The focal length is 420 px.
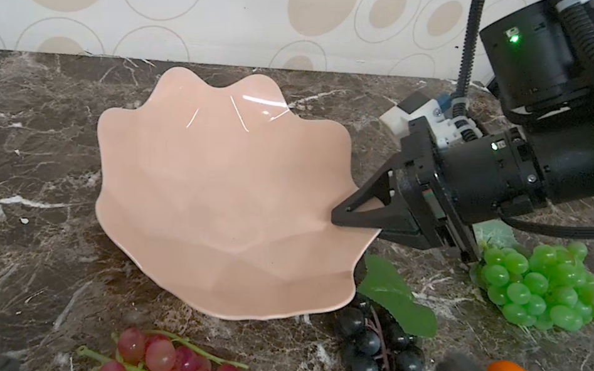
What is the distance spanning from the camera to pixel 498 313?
0.474m

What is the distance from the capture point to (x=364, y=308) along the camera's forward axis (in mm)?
361

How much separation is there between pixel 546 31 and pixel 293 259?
0.790 feet

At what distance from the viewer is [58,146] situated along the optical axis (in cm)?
37.2

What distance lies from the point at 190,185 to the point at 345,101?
298 mm

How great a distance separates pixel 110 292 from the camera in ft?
1.037

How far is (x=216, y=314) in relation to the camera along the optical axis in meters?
0.286

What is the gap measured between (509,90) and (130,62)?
1.298 ft

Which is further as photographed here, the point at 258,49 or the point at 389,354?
the point at 258,49

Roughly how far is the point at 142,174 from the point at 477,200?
0.267m

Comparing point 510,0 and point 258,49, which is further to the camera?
point 510,0

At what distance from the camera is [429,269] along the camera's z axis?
47.4 cm

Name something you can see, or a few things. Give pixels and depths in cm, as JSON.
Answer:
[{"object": "pale pink fruit bowl", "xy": [214, 195], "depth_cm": 40.3}]

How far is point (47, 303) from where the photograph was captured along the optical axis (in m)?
0.292

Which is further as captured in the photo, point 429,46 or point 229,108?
point 429,46

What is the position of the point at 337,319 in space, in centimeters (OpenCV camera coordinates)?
(3.1, 10.7, 38.9)

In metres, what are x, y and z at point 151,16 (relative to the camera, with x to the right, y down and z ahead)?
(-0.181, -0.196, 0.484)

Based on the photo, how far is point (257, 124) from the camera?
0.446 m
